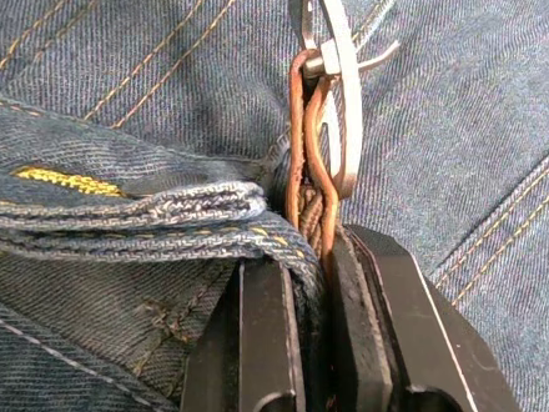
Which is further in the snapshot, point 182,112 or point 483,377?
point 182,112

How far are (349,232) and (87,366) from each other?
0.06m

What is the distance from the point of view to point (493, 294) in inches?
4.90

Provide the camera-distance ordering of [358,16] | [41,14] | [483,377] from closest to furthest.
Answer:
[483,377], [41,14], [358,16]

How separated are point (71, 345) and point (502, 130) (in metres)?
0.13

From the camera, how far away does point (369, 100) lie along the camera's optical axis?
13.4 cm

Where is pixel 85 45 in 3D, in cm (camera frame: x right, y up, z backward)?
(-4.5, 3.8, -11.8)

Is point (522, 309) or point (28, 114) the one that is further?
point (522, 309)

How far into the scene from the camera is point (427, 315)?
0.07m

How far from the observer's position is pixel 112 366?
93 millimetres

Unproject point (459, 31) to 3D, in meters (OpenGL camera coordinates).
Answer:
(0.057, 0.053, -0.155)

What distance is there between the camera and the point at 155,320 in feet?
0.31

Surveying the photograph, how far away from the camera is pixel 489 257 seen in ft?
0.42

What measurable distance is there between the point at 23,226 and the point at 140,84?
0.175ft

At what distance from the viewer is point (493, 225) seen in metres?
0.13

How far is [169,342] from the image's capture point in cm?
9.5
